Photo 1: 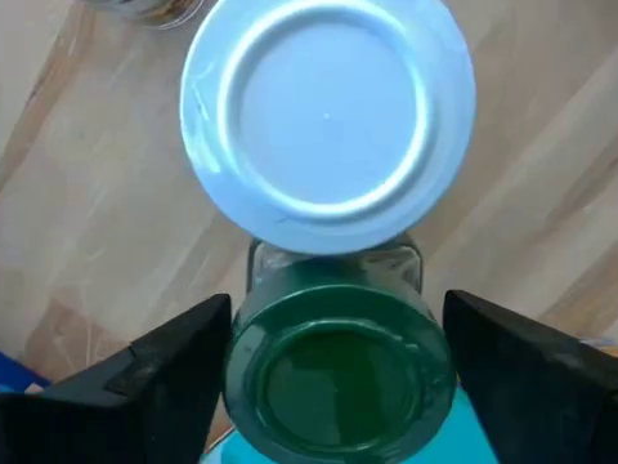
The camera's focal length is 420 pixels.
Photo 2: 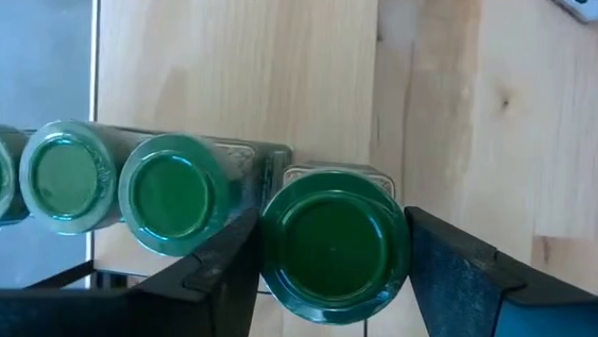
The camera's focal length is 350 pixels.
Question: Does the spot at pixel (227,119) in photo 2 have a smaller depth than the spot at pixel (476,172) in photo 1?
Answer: No

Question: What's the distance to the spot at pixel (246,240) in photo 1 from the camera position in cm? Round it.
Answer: 18

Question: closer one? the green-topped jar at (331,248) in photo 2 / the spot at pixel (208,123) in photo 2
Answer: green-topped jar at (331,248) in photo 2

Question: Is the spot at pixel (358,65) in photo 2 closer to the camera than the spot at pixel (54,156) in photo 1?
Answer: No

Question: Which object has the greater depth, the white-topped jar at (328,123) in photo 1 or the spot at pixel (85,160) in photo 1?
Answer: spot at pixel (85,160) in photo 1

